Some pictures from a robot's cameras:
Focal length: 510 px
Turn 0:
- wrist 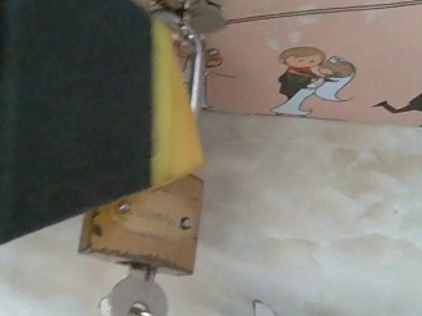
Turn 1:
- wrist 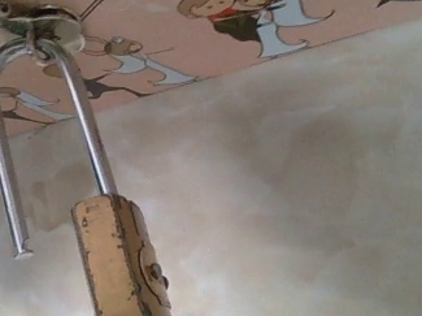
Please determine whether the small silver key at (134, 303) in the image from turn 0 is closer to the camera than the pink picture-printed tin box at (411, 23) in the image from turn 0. Yep
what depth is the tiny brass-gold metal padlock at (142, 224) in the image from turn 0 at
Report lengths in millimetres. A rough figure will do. 122 millimetres
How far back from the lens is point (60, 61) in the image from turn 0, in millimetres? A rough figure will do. 89 millimetres
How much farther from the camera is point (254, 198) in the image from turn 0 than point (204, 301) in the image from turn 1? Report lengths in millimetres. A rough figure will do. 42 millimetres
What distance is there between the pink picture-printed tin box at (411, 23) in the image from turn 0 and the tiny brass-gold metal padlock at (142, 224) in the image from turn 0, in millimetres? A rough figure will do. 96 millimetres
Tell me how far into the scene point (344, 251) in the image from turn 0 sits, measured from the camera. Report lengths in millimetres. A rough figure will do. 179 millimetres
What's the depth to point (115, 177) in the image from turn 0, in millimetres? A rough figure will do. 94 millimetres
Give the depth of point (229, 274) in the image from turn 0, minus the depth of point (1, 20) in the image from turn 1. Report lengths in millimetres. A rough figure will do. 57 millimetres
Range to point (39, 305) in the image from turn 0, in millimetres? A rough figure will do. 167 millimetres
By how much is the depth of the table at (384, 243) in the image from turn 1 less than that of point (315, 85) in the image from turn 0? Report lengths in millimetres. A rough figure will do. 63 millimetres
